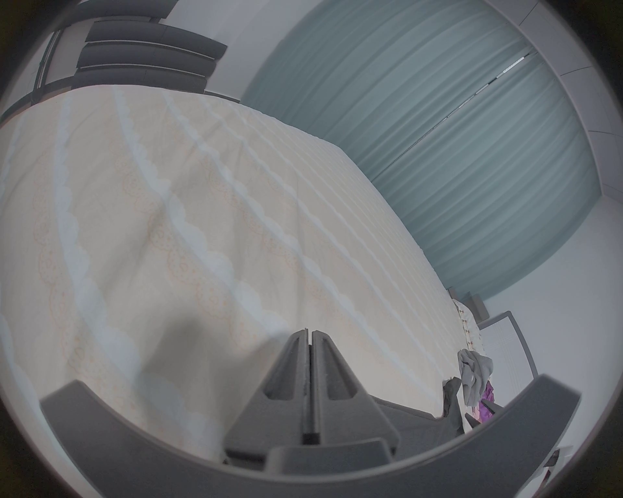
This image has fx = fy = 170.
At what distance from the camera does pixel x=249, y=329 appear (inches)? A rough figure will do. Reply in plain English. It's about 4 inches away.
At what distance from the camera does pixel x=334, y=141 appear (inches)? A rough figure will do. Reply in plain English. It's about 50 inches away.
At what distance from the camera does pixel x=325, y=324 appear (inches)? A rough figure will do. Reply in plain English. It's about 6 inches away.
At what distance from the camera does pixel x=432, y=279 appear (inches)? A rough figure will do. Reply in plain English. It's about 30 inches away.
